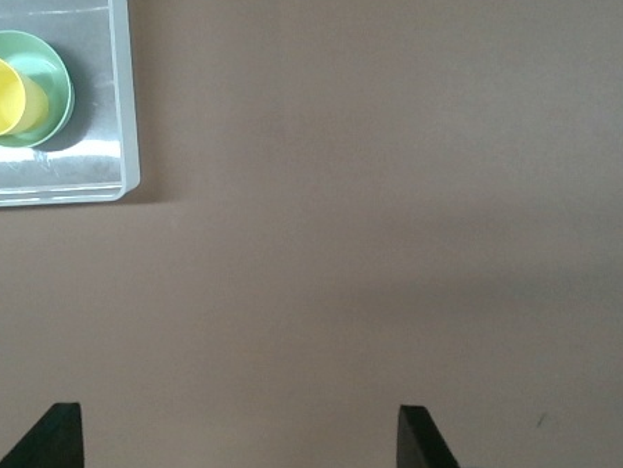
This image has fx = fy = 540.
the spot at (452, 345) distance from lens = 63.7 centimeters
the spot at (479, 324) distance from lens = 63.7 centimeters
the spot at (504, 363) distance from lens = 64.4 centimeters
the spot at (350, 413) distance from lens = 63.7 centimeters
